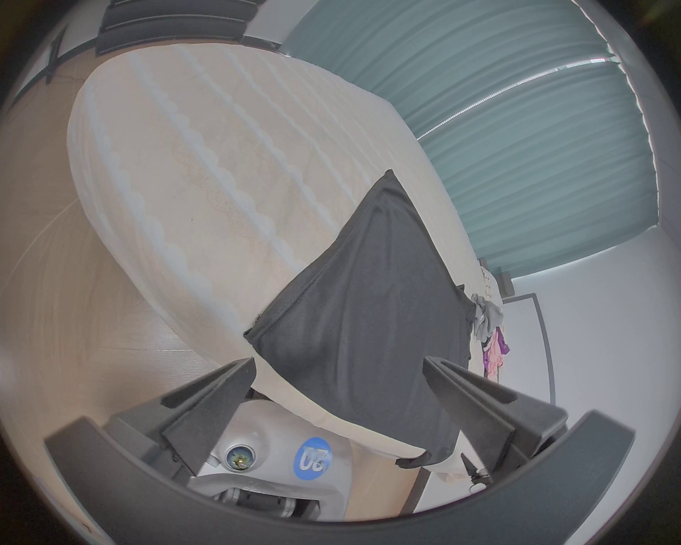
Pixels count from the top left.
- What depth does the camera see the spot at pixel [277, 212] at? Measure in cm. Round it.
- About 17 cm.
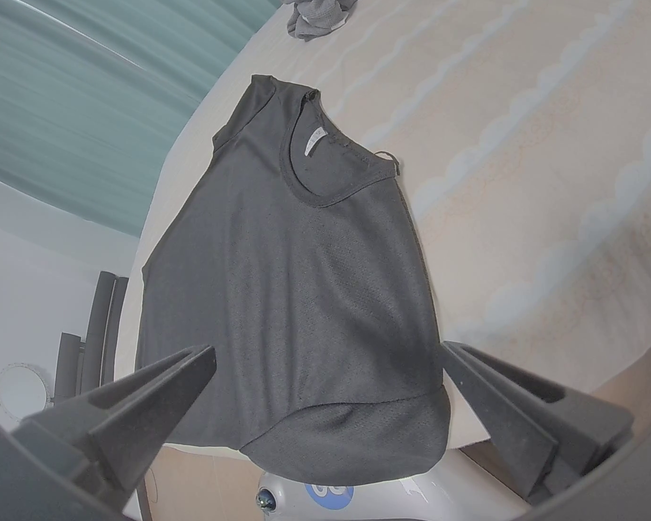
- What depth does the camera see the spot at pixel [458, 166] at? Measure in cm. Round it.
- About 13 cm.
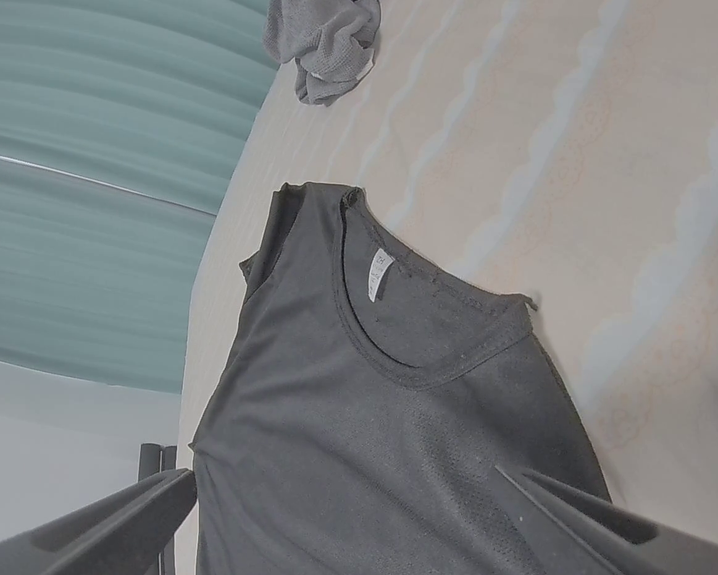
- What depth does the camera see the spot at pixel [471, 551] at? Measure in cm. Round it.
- About 10 cm.
